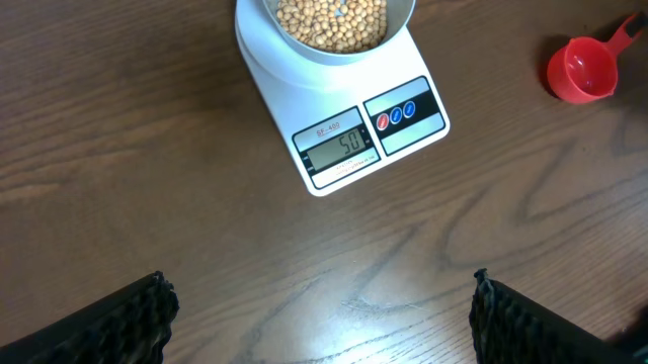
distance gripper fingertips→the white scale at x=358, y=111?
=> around 232 mm
With respect to the gripper, is the scoop at x=581, y=72 located on the left or on the right?
=> right
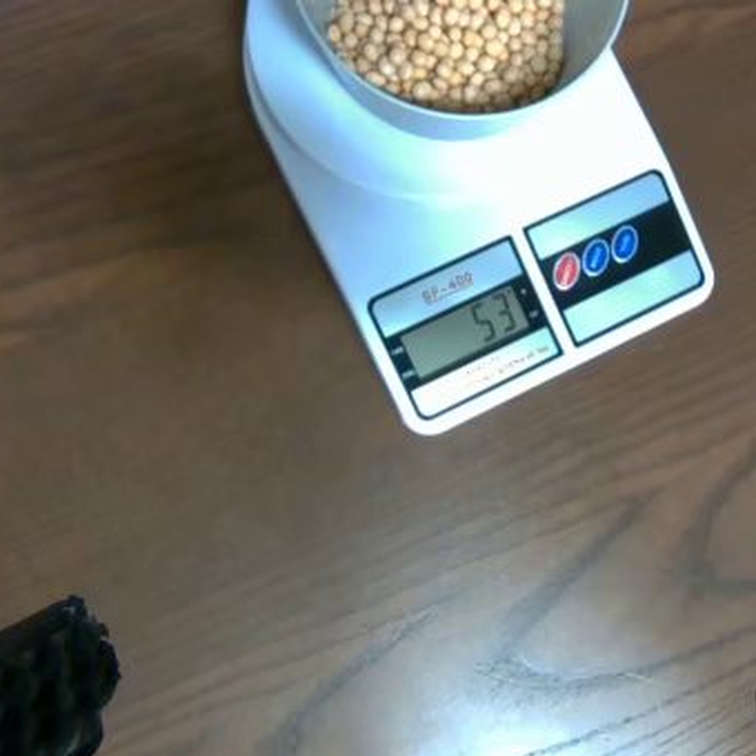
distance gripper fingertips→the scale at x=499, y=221?
=> around 235 mm
With respect to the gripper, is the display located on the left or on the right?
=> right
